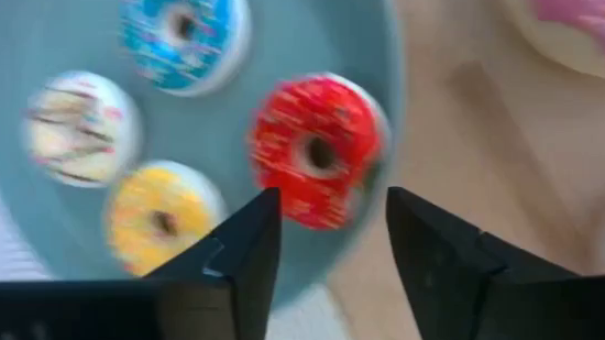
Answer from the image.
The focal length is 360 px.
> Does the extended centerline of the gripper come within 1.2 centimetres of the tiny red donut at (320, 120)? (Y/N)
N
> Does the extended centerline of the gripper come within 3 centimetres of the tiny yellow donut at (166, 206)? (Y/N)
N
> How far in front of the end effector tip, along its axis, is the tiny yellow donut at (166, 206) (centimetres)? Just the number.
1.9
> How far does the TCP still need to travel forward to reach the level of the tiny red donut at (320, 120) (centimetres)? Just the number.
1.0
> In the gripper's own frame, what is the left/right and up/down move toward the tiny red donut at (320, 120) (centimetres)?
0.7 to the left, 2.5 up
